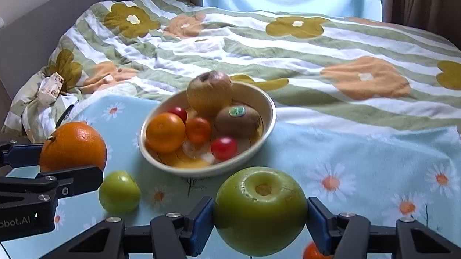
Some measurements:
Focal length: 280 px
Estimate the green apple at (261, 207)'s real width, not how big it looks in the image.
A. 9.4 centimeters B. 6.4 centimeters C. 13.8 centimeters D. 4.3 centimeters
D
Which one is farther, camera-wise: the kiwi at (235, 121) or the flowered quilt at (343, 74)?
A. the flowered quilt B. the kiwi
A
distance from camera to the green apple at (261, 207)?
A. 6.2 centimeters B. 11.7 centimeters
B
